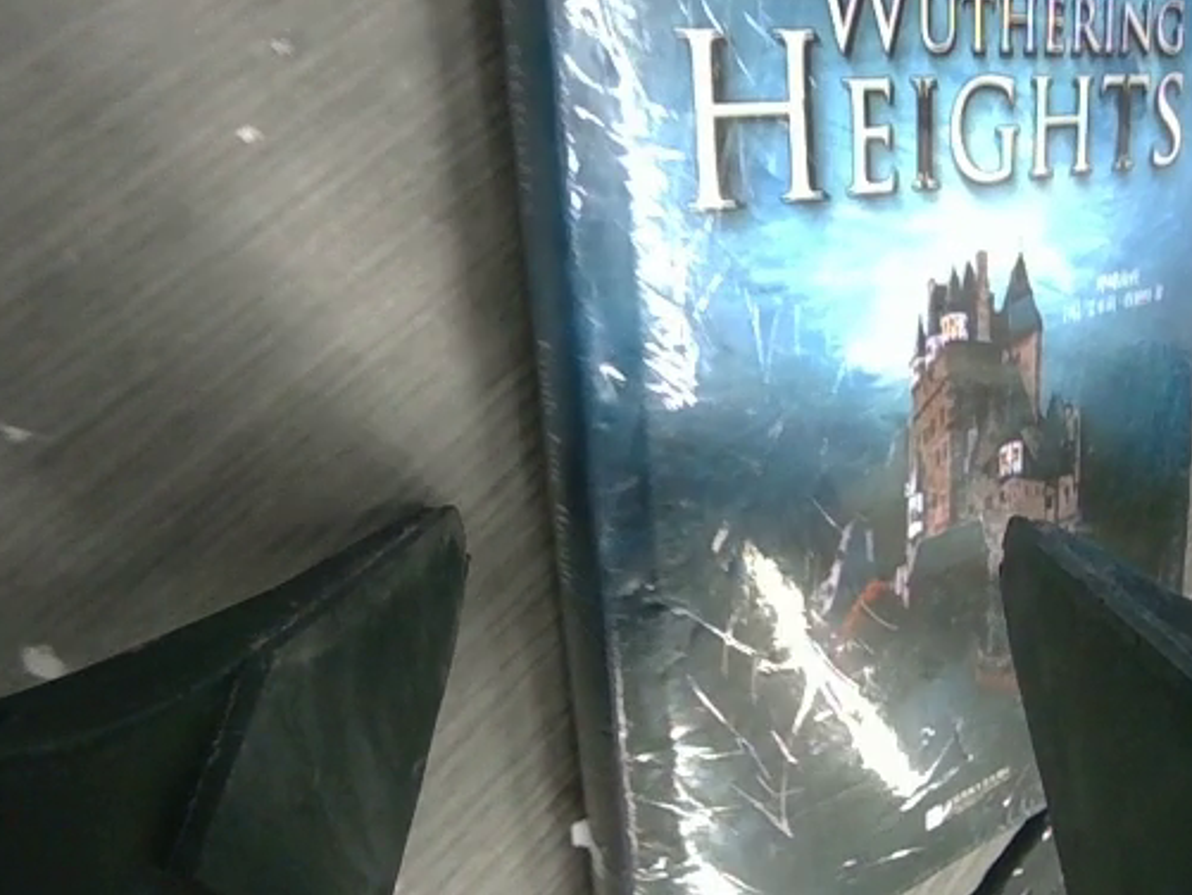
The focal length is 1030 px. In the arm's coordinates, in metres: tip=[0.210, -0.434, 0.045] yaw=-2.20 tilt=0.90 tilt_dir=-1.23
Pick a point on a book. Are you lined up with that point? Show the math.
Book: pixel (869, 39)
Where the gripper would land if it went straight down: (697, 526)
Error right in the image ~ 0.027 m
Error up in the image ~ 0.072 m
Image right, in the arm's axes = (cos(yaw), sin(yaw)) = (cos(-2.20), sin(-2.20)) = (-0.589, -0.808)
Image up, in the arm's axes = (-sin(yaw), cos(yaw)) = (0.808, -0.589)
Move = error right * image right + error up * image up = 0.027 * (-0.589, -0.808) + 0.072 * (0.808, -0.589) = (0.042, -0.064) m
Target = tip + move = (0.210, -0.434) + (0.042, -0.064) = (0.252, -0.498) m
Length of the move = sqrt(0.042**2 + (-0.064)**2) = 0.077 m
Lined up (within 0.02 m)? 0.077 >= 0.02, so no
